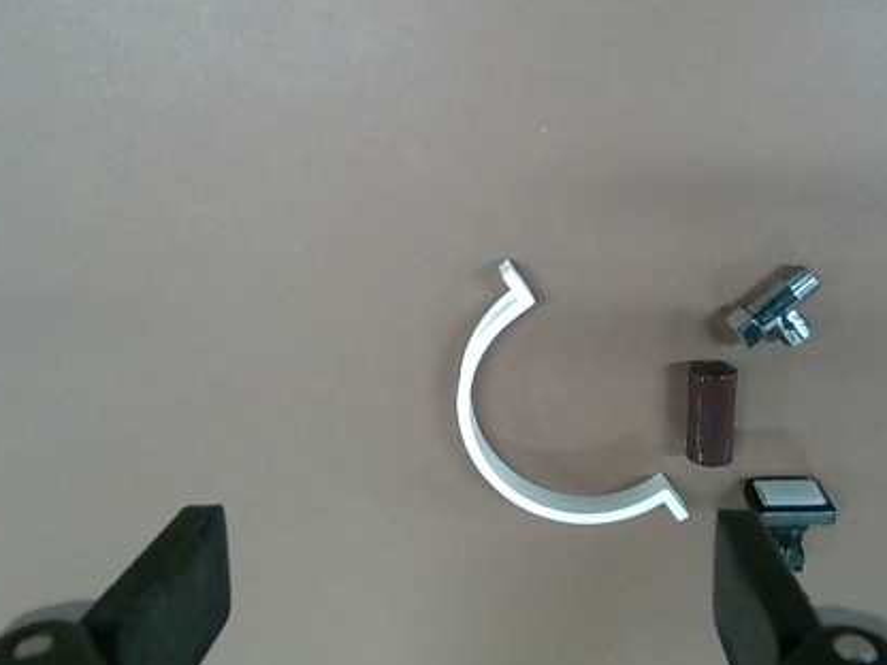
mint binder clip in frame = no
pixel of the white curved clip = x=512, y=484
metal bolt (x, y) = x=775, y=305
